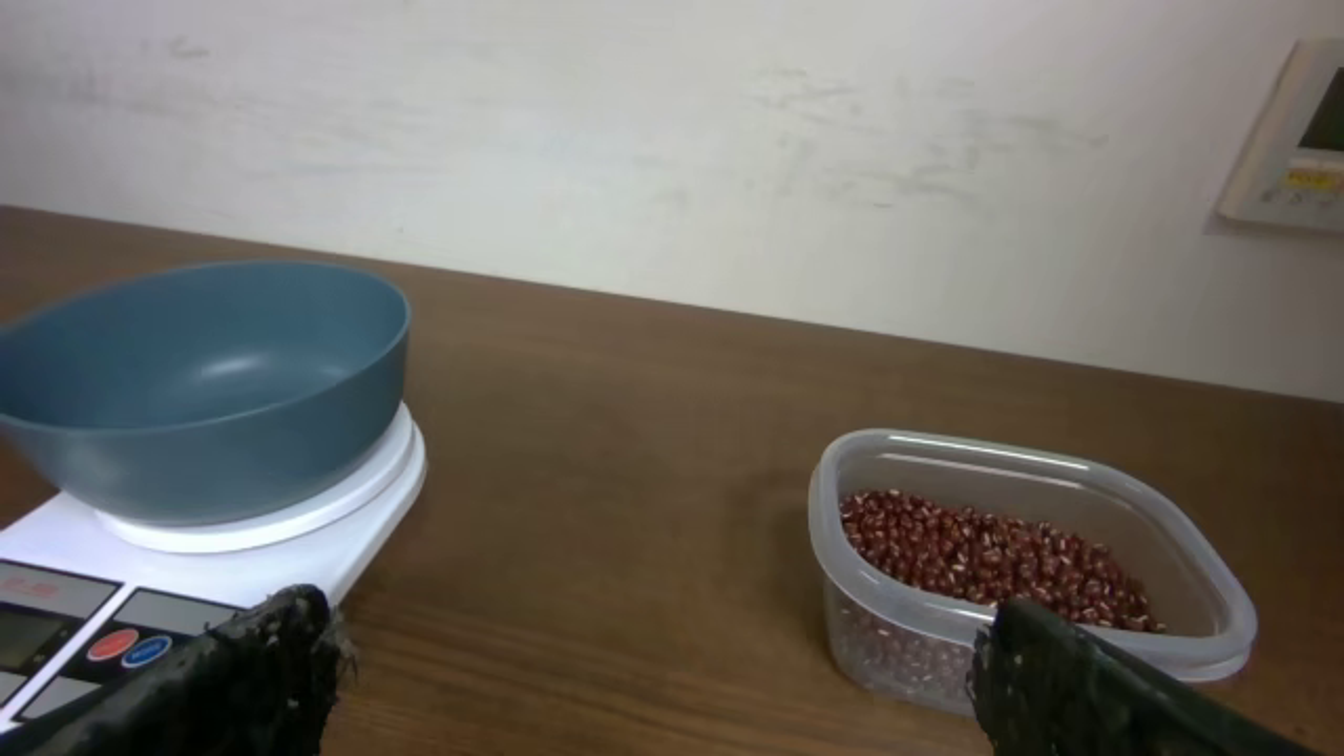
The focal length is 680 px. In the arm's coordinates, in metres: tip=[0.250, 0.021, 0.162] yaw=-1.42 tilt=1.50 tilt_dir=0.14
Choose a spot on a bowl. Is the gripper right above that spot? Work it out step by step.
Bowl: pixel (202, 379)
Spot straight below the gripper: below the image
Offset right in the image: about -0.246 m
Offset up in the image: about 0.256 m
Image right, in the arm's axes = (cos(yaw), sin(yaw)) = (cos(-1.42), sin(-1.42)) = (0.150, -0.989)
Image up, in the arm's axes = (-sin(yaw), cos(yaw)) = (0.989, 0.150)
Move = offset right * image right + offset up * image up = -0.246 * (0.150, -0.989) + 0.256 * (0.989, 0.150) = (0.216, 0.282) m
New position = tip + move = (0.250, 0.021) + (0.216, 0.282) = (0.466, 0.303) m
Length of the move = sqrt(0.216^2 + 0.282^2) = 0.355 m
Lined up (within 0.02 m)? 0.355 >= 0.02, so no
